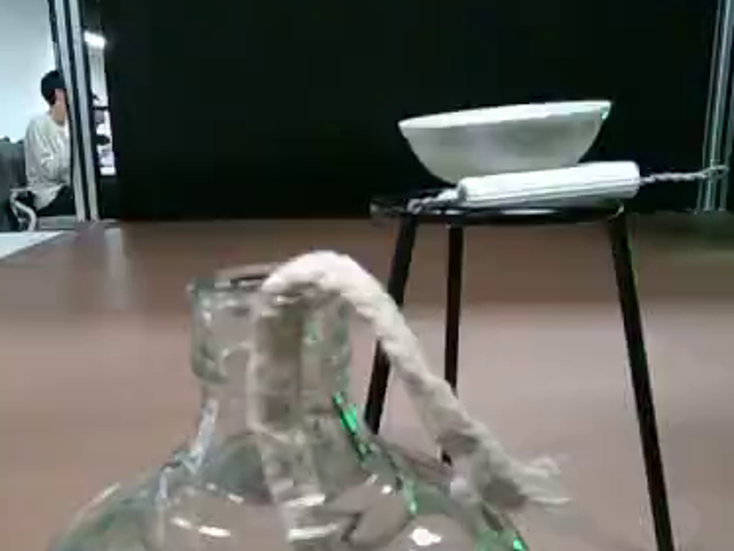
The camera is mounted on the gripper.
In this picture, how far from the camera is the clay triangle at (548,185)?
It's 22.5 cm away.
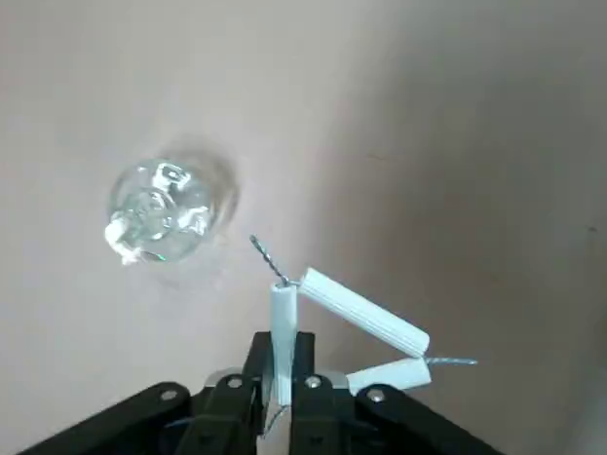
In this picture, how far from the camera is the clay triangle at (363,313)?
It's 14.4 cm away.
